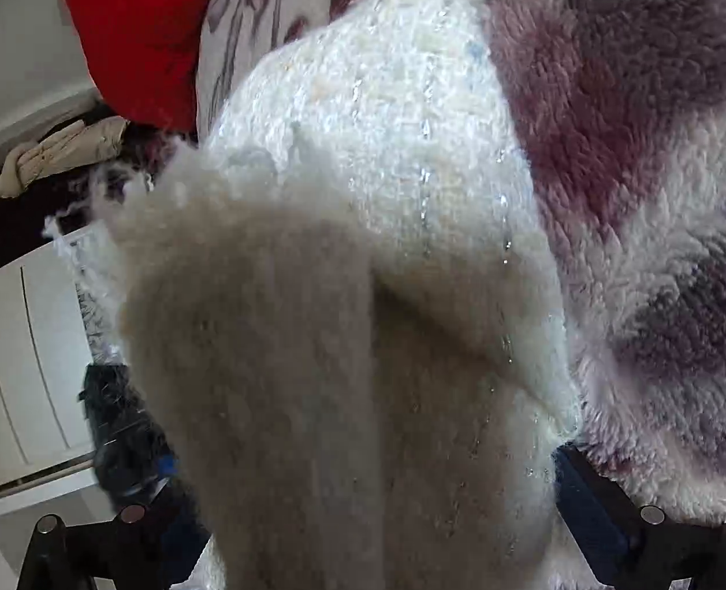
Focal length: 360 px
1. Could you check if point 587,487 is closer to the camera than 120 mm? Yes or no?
Yes
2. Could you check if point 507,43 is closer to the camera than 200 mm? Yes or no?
Yes
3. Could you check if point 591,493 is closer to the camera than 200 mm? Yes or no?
Yes
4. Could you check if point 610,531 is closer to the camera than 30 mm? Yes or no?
No
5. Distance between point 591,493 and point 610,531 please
0.5 in
